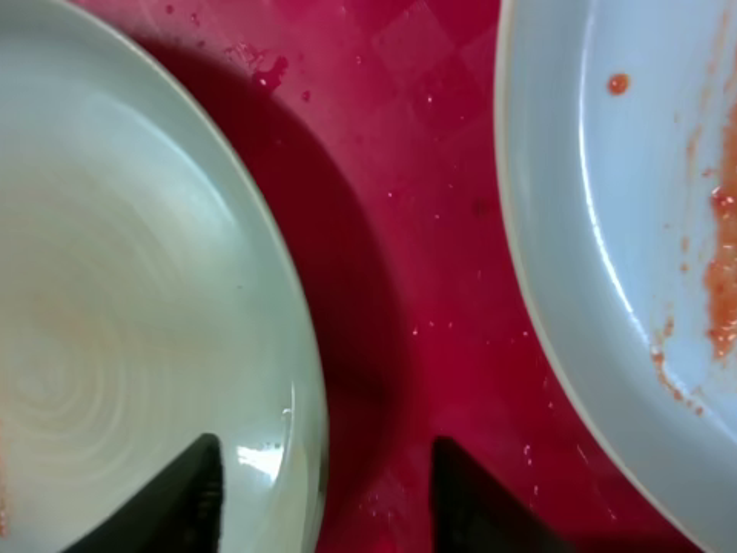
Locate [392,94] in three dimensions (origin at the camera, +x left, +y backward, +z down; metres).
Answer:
(-0.004, -0.093, -0.034)

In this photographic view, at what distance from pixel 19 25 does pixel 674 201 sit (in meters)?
0.133

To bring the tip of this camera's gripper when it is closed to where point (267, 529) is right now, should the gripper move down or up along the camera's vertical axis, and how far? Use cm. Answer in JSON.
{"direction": "down", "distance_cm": 2.6}

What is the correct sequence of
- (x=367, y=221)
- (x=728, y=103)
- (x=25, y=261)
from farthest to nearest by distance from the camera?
1. (x=25, y=261)
2. (x=367, y=221)
3. (x=728, y=103)

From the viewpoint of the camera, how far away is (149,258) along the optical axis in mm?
112

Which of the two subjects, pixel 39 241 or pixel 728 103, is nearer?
pixel 728 103

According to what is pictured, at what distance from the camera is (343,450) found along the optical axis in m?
0.111

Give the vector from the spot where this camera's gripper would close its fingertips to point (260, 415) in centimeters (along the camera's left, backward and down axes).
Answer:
(1.6, -1.8, -0.3)

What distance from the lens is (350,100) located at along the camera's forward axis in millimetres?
95

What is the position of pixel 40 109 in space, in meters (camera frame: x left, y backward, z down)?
(0.077, -0.110, -0.039)

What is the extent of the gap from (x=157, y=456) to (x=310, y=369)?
0.052m

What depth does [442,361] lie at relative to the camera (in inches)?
4.01

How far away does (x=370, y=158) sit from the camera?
9.7cm

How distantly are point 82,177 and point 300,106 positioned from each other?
5.7cm

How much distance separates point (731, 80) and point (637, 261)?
0.094ft

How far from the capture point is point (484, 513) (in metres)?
0.066

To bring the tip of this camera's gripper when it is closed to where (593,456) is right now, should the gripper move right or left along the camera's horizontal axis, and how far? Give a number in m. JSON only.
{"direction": "right", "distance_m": 0.051}

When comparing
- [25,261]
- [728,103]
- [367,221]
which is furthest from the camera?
[25,261]

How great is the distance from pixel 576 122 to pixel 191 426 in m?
0.104

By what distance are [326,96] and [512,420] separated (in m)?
0.073

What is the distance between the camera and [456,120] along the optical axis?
0.091m

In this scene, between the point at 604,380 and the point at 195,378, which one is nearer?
the point at 604,380

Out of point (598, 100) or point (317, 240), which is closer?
point (598, 100)

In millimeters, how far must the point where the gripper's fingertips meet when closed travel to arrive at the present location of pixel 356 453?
18

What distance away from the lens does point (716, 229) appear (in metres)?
0.081

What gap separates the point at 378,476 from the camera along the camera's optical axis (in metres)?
0.111

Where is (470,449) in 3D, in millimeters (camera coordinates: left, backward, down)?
(-21, -104, 35)
